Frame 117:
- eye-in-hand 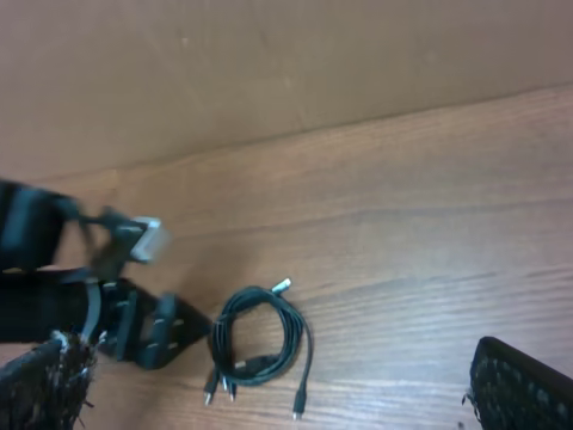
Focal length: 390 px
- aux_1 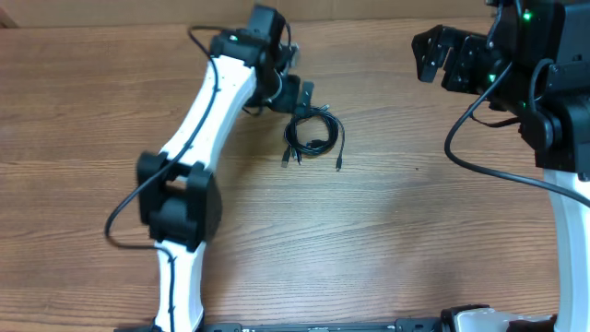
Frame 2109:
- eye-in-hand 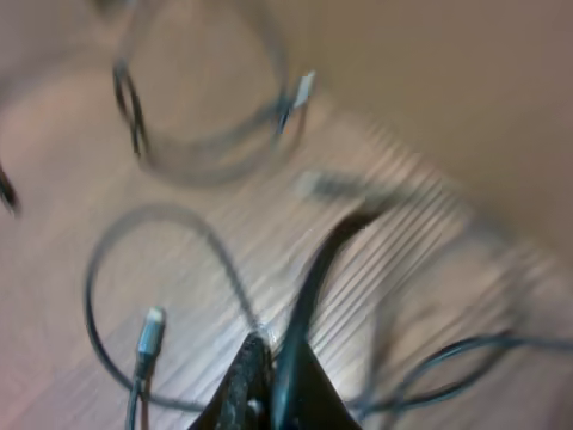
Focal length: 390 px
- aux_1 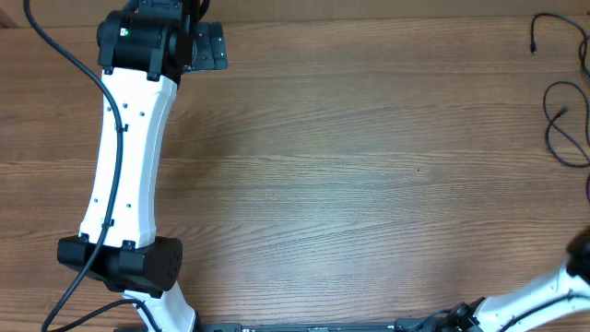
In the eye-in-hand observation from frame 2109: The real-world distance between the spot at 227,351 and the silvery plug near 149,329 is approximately 2.3 inches.
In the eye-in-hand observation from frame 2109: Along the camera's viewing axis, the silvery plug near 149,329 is 10.4 inches out.
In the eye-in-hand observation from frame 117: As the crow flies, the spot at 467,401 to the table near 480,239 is 7.4 inches.
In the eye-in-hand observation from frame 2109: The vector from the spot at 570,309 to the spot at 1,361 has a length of 15.0 inches.
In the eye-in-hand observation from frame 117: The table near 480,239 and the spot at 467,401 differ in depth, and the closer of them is the spot at 467,401.
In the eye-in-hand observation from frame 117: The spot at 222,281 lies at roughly 22.6 inches from the camera.
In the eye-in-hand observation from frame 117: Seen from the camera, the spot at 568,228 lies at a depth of 17.8 inches.
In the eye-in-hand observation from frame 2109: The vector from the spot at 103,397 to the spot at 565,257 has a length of 11.8 inches.
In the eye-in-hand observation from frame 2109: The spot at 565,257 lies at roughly 8.6 inches from the camera.
